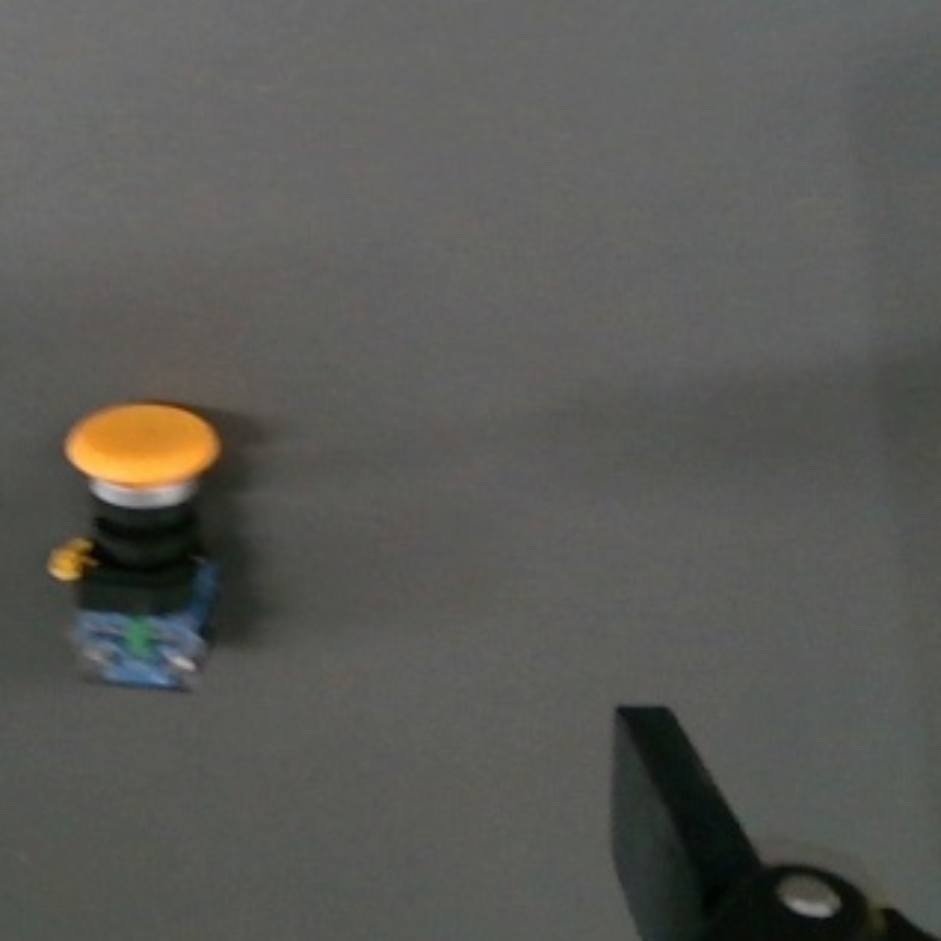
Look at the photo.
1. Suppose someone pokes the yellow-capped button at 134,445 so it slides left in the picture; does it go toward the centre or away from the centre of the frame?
away from the centre
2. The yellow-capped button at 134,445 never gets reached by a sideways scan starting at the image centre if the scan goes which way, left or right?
right
